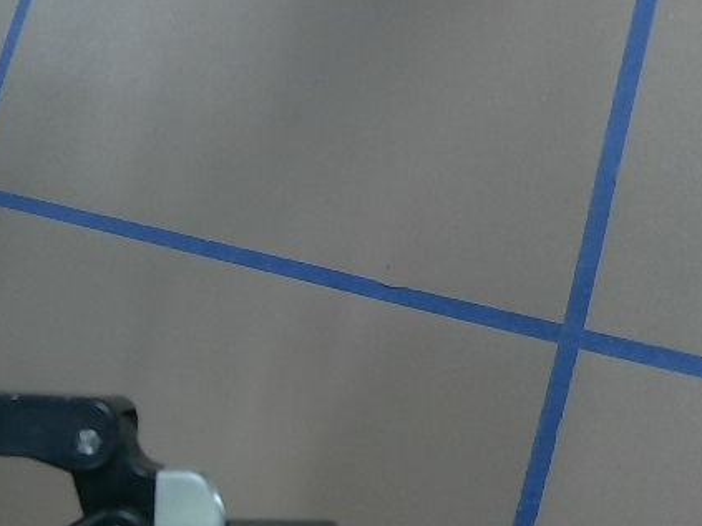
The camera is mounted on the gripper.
**Question:** depth of the surface at x=339, y=470
Answer in cm.
**Answer:** 39.5cm

**Question:** Say whether the surface at x=58, y=314 is located less than 20cm from the camera that shot this.
**Answer:** No

**Question:** Distance, the surface at x=161, y=125 to the surface at x=102, y=455? Answer in cm.
**Answer:** 31.6cm

